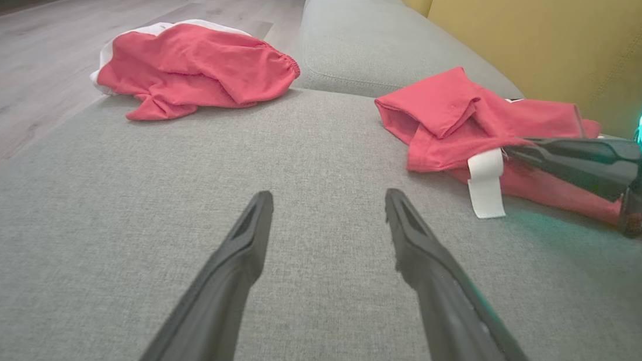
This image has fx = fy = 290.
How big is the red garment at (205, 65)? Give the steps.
Physical size ≈ 22.3 cm
Edges: (97, 82), (284, 54)
Size in pixels = √((284 − 97)² + (82 − 54)²) = 189 px
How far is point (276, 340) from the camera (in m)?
0.152
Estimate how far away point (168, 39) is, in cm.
32.0
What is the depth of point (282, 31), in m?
2.042
